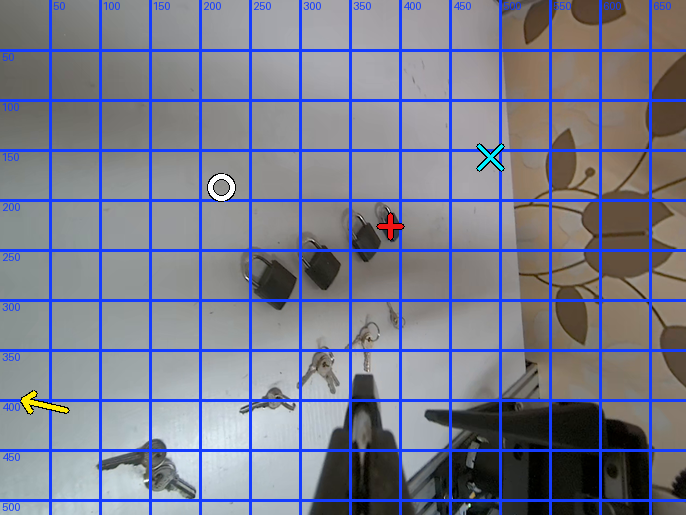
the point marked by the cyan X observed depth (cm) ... 64.5
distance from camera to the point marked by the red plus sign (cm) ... 43.3
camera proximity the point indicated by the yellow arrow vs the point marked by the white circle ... point indicated by the yellow arrow
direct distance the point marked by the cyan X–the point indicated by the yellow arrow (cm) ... 67.3
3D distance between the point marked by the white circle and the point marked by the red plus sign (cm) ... 20.7
